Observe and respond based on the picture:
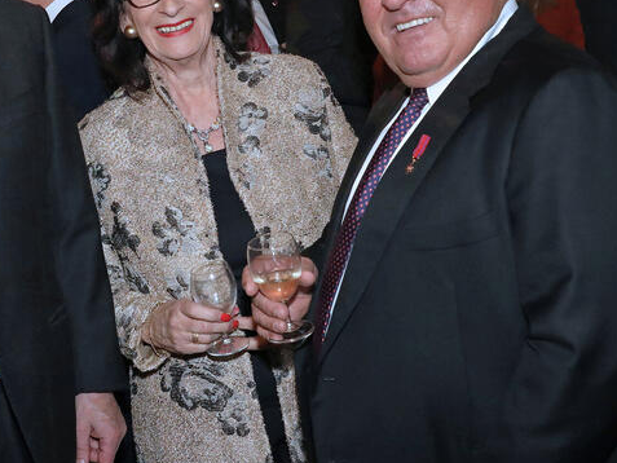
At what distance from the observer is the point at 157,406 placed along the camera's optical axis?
2.07 m

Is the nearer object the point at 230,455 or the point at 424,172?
the point at 424,172

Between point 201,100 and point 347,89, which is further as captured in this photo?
point 347,89

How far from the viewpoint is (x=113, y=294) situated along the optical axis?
6.74 feet

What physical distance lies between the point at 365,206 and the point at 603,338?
0.43m

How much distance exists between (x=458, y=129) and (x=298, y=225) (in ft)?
2.24

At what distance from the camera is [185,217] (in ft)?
6.56

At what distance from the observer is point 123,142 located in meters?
2.03

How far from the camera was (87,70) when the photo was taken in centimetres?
273

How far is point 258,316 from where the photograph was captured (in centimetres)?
175

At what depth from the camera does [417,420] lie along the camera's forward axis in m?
1.55

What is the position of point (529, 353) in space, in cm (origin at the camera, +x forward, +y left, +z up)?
(141, -32, -18)

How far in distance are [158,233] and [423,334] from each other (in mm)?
746

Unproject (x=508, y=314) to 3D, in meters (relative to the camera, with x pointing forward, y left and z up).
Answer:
(1.45, -0.30, -0.12)

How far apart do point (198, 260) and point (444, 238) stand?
0.73 meters

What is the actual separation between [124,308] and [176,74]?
0.58m

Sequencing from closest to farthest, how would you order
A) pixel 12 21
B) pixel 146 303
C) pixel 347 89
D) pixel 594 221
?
pixel 594 221 < pixel 12 21 < pixel 146 303 < pixel 347 89

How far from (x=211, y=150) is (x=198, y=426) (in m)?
0.63

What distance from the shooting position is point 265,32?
3633 mm

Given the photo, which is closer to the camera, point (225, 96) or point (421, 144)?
point (421, 144)

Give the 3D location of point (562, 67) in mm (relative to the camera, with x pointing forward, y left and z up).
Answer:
(1374, -371, 245)

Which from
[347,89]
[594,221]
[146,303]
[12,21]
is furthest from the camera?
[347,89]

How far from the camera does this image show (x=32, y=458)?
1.67m
